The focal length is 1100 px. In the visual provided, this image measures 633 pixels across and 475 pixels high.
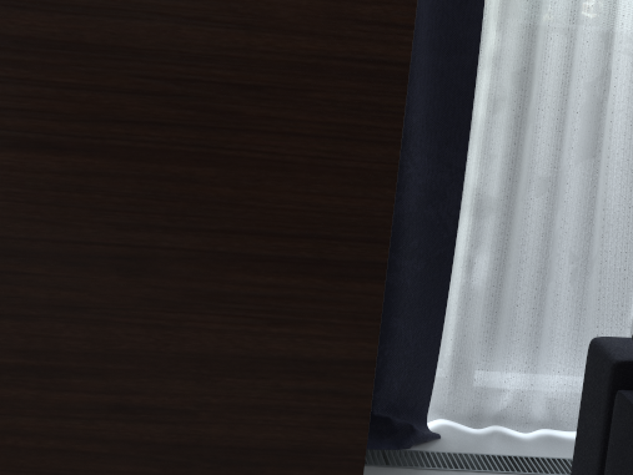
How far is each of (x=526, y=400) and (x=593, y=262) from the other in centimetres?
47

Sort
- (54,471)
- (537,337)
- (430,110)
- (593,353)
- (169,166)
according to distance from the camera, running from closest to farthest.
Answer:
1. (169,166)
2. (54,471)
3. (593,353)
4. (430,110)
5. (537,337)

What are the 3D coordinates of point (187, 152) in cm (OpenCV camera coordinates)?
(-17, -11, 146)

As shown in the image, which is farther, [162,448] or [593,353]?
[593,353]

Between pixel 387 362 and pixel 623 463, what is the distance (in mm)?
814

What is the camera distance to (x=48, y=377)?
1.52 m

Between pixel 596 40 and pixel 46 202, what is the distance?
221 cm

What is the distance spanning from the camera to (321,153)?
1.49 meters

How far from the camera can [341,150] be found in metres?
1.49

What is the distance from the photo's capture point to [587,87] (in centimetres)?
329

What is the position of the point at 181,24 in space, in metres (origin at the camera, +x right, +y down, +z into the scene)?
(-0.18, -0.28, 1.42)

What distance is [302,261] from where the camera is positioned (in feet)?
5.00

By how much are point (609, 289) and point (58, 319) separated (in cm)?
233

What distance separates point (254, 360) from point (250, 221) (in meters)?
0.20

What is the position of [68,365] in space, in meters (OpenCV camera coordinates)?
(-0.34, 0.17, 1.52)

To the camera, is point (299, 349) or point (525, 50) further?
point (525, 50)

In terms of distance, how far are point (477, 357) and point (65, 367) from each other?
2.13m

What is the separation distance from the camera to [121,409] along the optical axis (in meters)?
1.55

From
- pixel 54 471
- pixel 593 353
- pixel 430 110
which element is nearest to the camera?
pixel 54 471

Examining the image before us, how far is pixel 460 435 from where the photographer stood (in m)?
3.49

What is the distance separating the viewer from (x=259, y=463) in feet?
5.24

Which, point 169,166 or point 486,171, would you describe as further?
point 486,171

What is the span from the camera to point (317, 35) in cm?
144
